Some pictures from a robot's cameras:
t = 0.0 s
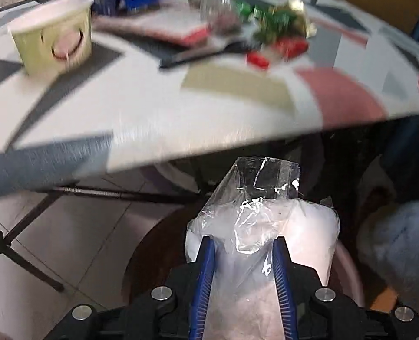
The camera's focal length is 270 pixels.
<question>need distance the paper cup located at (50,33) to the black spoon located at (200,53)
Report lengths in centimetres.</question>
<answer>13.6 cm</answer>
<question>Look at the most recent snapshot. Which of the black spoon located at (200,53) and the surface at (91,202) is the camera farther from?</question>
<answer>the surface at (91,202)</answer>
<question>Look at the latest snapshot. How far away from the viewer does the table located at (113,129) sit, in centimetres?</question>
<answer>16.3 cm</answer>
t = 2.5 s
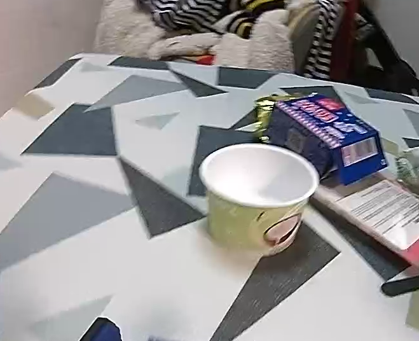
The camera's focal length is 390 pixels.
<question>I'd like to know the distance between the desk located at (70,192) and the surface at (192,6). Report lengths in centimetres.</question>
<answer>74.1 cm</answer>
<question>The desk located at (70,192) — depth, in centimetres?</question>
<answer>34.5 cm</answer>
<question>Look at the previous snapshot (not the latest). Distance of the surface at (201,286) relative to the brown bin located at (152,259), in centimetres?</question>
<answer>21.8 cm</answer>
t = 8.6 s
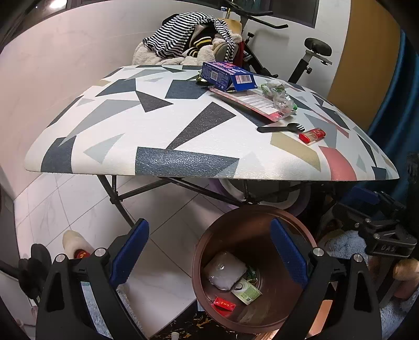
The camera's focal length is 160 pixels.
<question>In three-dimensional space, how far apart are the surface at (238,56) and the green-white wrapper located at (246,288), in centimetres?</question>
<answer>120.0 cm</answer>
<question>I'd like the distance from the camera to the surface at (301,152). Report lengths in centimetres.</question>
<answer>20.9 cm</answer>
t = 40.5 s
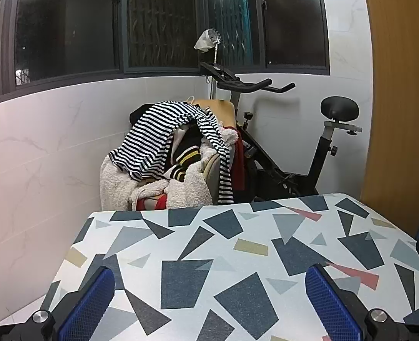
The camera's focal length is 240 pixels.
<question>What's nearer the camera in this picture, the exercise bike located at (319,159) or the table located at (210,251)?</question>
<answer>the table</answer>
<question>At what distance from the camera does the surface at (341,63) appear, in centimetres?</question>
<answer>114.6 cm</answer>
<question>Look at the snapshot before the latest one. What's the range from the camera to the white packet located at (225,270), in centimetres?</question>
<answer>40.7 cm</answer>
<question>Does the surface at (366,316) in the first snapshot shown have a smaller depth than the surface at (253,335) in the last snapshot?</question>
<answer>yes</answer>
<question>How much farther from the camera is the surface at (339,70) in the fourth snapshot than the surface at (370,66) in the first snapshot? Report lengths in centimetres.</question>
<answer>90.9 cm</answer>
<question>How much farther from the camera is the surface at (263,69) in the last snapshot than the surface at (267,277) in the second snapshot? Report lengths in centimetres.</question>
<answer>130.4 cm</answer>
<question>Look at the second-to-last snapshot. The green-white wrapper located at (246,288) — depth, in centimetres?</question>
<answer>35.2 cm</answer>
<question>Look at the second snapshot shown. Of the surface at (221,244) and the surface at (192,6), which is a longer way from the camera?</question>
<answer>the surface at (192,6)</answer>
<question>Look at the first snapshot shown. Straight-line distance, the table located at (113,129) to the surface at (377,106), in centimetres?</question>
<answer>22.9 cm</answer>
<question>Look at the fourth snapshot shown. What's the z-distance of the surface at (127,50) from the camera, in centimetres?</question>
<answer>130.2 cm</answer>
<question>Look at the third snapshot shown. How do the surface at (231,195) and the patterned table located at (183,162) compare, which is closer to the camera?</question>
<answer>the patterned table located at (183,162)</answer>
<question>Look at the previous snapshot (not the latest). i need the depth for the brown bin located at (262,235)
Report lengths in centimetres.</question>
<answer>38.0 cm</answer>
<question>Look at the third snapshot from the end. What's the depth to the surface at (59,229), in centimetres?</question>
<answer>30.1 cm</answer>
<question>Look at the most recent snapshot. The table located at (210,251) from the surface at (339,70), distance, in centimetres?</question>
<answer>127.3 cm</answer>
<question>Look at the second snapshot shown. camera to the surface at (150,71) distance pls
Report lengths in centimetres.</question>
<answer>64.7 cm</answer>
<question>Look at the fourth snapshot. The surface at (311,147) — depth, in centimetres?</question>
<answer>140.8 cm</answer>
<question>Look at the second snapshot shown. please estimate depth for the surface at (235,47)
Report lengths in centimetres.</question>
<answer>86.1 cm</answer>
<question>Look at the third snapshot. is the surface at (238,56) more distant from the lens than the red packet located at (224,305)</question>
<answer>yes</answer>
